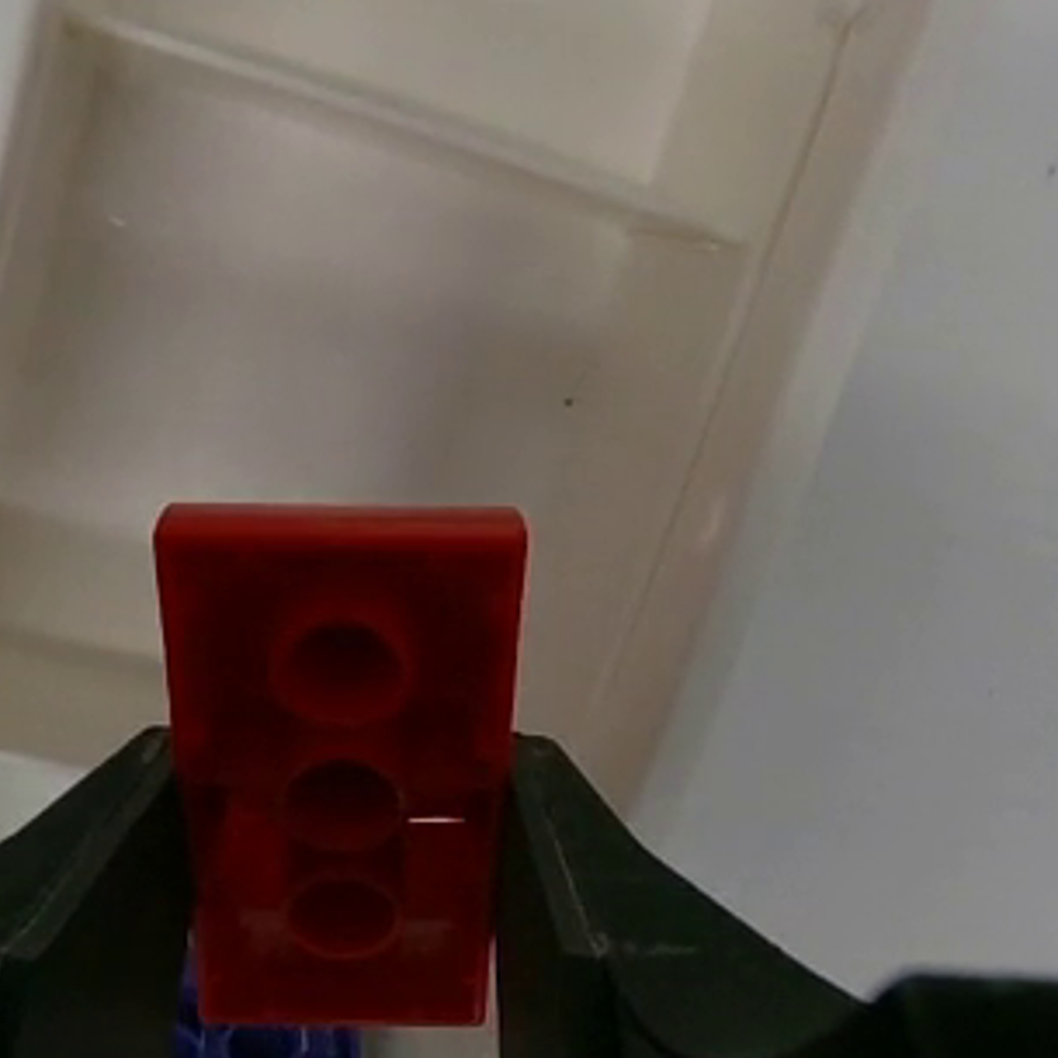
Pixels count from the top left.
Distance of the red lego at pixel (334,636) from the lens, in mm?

About 125 millimeters from the camera.

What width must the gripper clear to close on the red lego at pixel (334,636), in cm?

I'd say 3.2 centimeters.

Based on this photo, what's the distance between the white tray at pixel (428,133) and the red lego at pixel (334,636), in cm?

My estimate is 9.4 centimeters.

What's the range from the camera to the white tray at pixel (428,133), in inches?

The depth is 7.4 inches.

